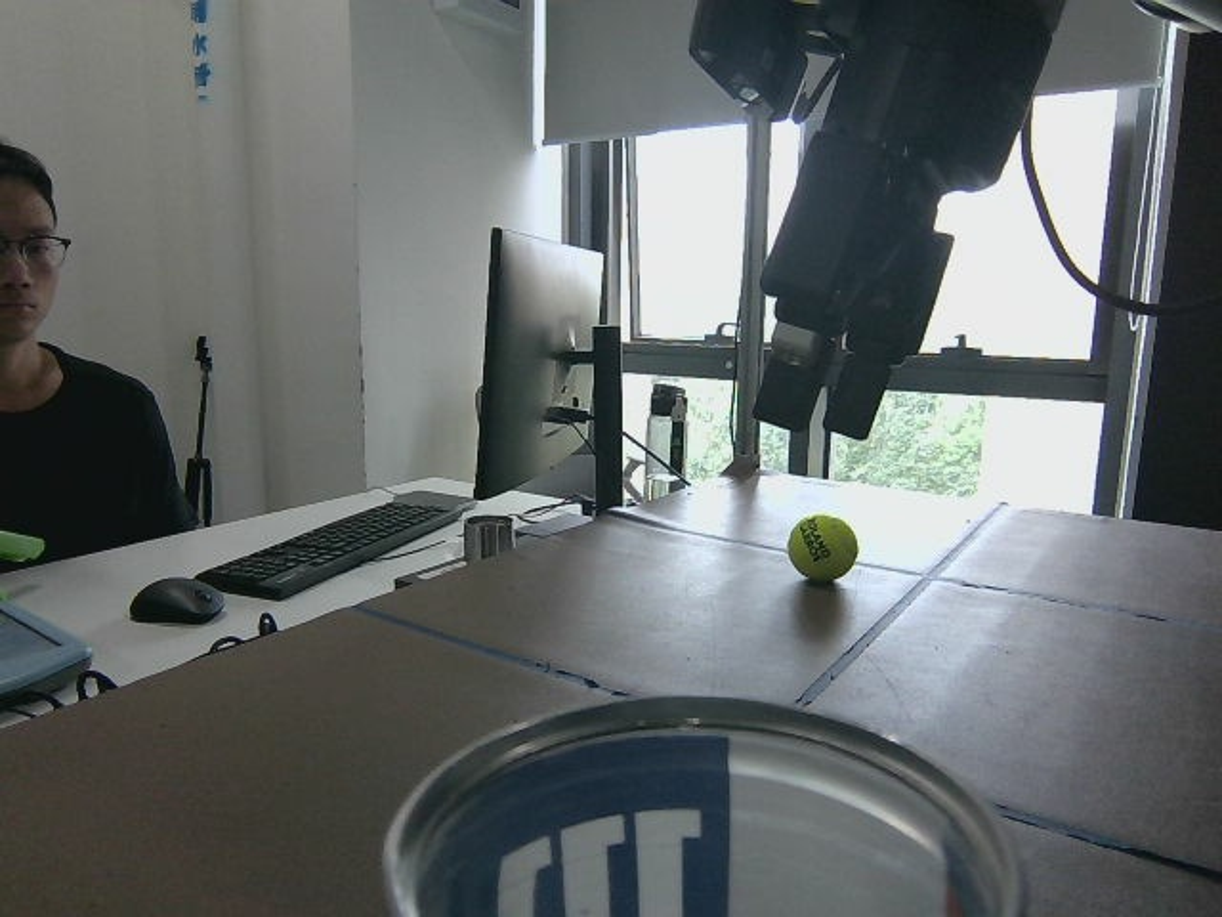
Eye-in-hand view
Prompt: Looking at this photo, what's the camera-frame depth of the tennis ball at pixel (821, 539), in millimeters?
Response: The tennis ball at pixel (821, 539) sits about 868mm away.

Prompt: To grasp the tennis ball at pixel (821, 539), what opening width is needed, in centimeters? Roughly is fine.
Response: About 7cm.

